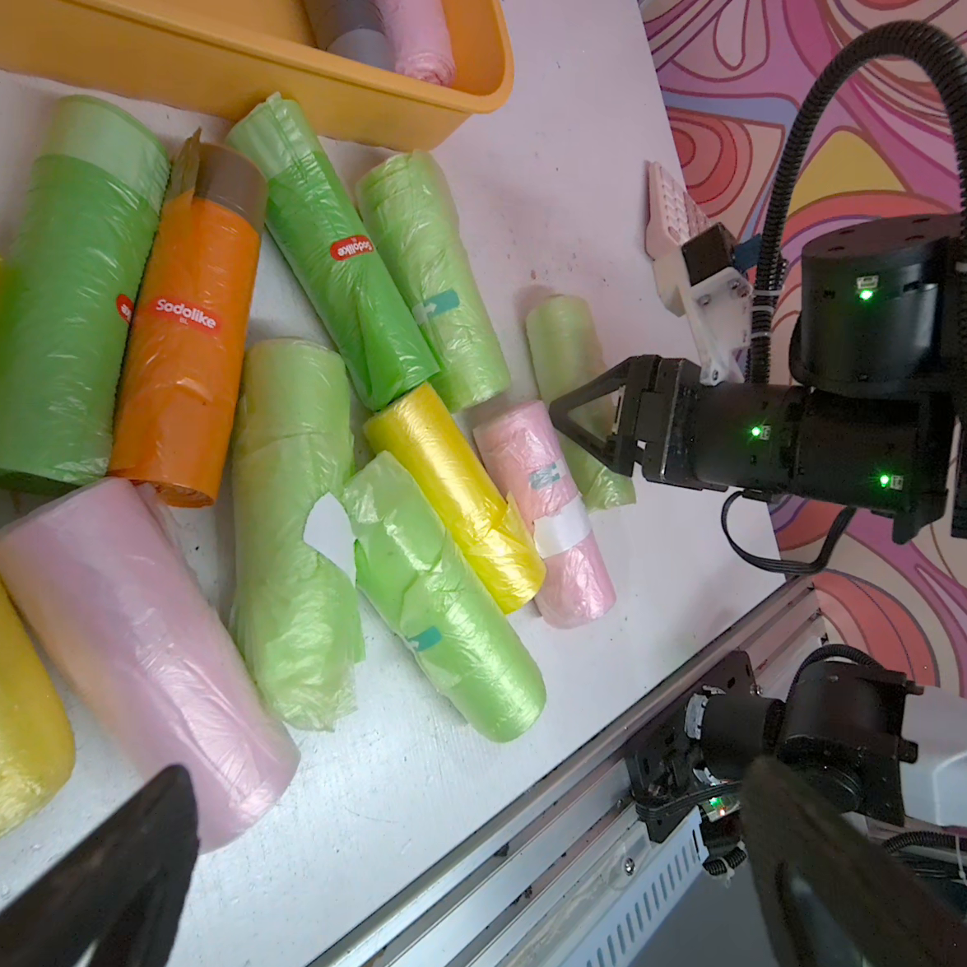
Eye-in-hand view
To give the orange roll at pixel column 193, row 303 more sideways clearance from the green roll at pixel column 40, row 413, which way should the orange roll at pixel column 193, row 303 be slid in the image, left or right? right
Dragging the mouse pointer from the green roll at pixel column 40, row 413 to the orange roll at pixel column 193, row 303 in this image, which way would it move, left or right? right
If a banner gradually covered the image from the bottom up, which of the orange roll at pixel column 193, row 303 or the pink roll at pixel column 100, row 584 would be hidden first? the pink roll
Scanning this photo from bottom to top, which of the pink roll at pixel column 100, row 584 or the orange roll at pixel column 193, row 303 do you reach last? the orange roll
